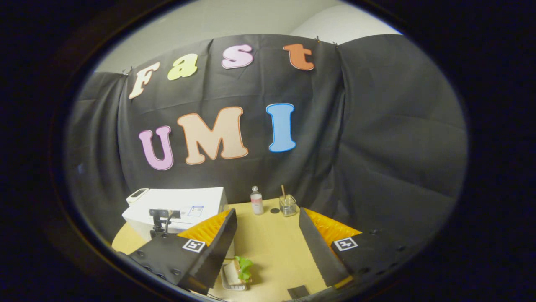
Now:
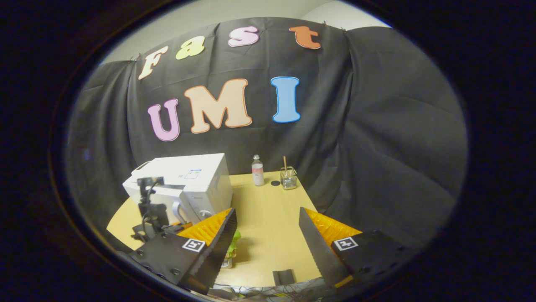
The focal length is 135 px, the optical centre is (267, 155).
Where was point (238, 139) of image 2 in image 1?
[235, 169]
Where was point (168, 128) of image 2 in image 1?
[161, 157]
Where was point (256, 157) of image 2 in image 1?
[255, 188]
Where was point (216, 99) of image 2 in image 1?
[210, 128]
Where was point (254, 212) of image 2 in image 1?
[259, 242]
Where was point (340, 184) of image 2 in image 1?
[337, 204]
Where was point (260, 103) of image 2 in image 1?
[255, 132]
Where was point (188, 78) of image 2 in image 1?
[180, 103]
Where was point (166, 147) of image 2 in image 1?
[161, 176]
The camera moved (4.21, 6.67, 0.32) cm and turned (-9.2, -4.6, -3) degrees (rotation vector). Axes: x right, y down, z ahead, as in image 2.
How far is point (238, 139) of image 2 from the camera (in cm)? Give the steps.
Match in image 1: (235, 169)
Lens distortion: small
Without the rotation = (235, 169) rotated by (9.2, 4.6, 3) degrees = (246, 146)
Parallax in x = 246 − 238 = 8 px, too small to triangulate
Estimated depth ≈ 75.6 cm
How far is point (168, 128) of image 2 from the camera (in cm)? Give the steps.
Match in image 1: (161, 157)
Lens distortion: too large to triangulate
Estimated depth ≈ 68.0 cm
